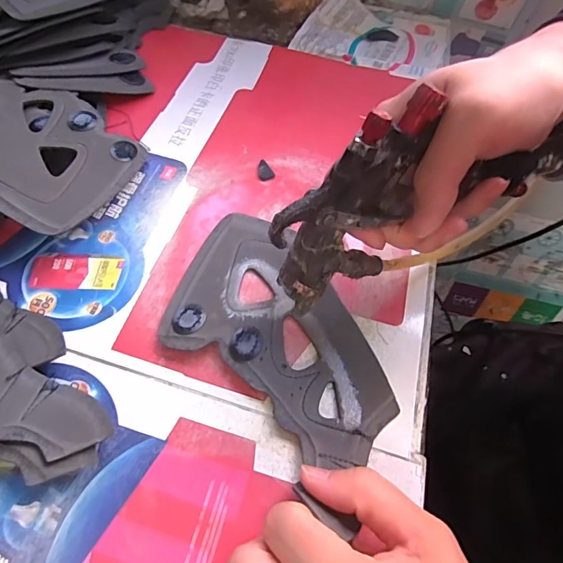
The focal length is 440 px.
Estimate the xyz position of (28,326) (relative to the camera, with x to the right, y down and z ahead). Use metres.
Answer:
(-0.160, 0.028, 0.272)

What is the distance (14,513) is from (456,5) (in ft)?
2.263

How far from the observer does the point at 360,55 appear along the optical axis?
48.4 centimetres

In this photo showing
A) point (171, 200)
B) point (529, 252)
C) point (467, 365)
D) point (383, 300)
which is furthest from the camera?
point (529, 252)

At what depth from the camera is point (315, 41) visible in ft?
1.598

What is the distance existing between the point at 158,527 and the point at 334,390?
121mm

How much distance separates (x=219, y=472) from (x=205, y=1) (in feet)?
1.744

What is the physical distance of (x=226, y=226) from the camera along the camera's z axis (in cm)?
33.5

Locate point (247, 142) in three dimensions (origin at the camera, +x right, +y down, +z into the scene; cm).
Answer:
(-3.2, -12.9, 39.8)

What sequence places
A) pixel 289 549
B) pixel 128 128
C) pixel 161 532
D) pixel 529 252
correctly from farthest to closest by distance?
1. pixel 529 252
2. pixel 128 128
3. pixel 161 532
4. pixel 289 549

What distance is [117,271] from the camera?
1.019 ft

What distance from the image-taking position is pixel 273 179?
371 millimetres

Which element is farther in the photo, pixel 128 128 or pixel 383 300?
pixel 128 128

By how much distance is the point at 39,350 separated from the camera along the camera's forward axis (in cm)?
26.1

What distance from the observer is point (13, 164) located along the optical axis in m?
0.305

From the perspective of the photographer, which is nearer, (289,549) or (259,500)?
(289,549)

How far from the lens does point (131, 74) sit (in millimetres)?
409

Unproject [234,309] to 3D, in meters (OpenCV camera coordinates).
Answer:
(-0.033, 0.018, 0.296)

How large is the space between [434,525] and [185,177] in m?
0.293

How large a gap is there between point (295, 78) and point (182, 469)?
0.389m

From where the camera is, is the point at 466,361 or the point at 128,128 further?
the point at 466,361

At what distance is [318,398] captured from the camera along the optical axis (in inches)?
10.71

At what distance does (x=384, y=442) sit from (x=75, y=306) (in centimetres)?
21.6
